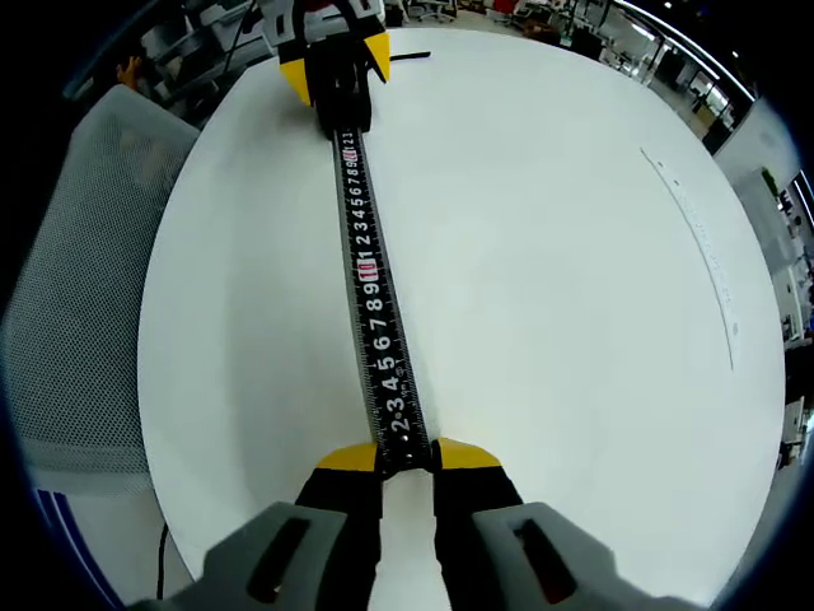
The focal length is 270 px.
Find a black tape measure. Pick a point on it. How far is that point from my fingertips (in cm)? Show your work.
Where the fingertips would meet: at (418, 438), depth ~ 12.5 cm
Black tape measure: at (388, 382), depth ~ 12.1 cm
Forward = object depth - fingertip depth = 12.1 - 12.5 = -0.4 cm
Right of the fingertips ~ -1.4 cm
Down from the fingertips ~ -3.1 cm
Straight-line distance = sqrt(forward**2 + right**2 + down**2) = sqrt((-0.4)**2 + (-1.4)**2 + (-3.1)**2) = 3.4 cm
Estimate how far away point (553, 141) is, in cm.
18.8
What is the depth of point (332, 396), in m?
0.13
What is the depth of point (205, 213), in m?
0.17
